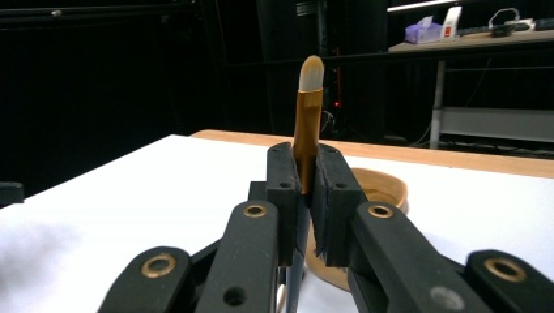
Q1. what is distance of the small brush at (307, 123) to the camera
Roughly is fine. Reply in plain English.
A1. Measured from the camera, the small brush at (307, 123) is 0.09 meters away.

Q2. Find the distance between the spot at pixel (197, 118) and the camera. Roughly is fine. Reply in plain English.
A2. In camera coordinates, the spot at pixel (197, 118) has a depth of 1.64 meters.

Q3. please estimate depth for the spot at pixel (65, 180)
Roughly is fine. Reply in plain English.
A3. The camera is separated from the spot at pixel (65, 180) by 1.09 meters.

Q4. How far off is the spot at pixel (99, 43) from whoever took this picture? Roughly is fine. Reply in plain English.
A4. The distance between the lens and the spot at pixel (99, 43) is 1.15 meters.

Q5. How far is the spot at pixel (476, 176) to the small brush at (307, 123)? Roughly is fine. Reply in plain English.
A5. The small brush at (307, 123) lies at a distance from the spot at pixel (476, 176) of about 0.34 meters.

